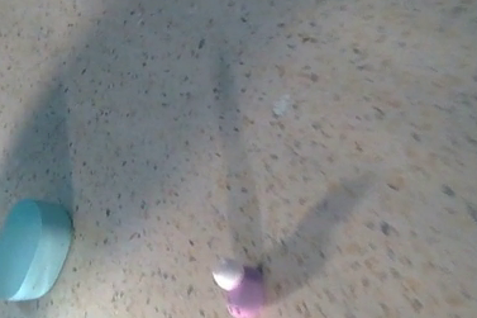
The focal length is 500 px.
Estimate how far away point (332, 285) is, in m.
0.195
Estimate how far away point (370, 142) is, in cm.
19.7
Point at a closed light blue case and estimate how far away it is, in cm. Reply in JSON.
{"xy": [30, 248], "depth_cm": 27.1}
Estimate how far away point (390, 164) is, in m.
0.190
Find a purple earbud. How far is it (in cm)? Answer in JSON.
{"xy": [242, 290], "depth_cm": 20.2}
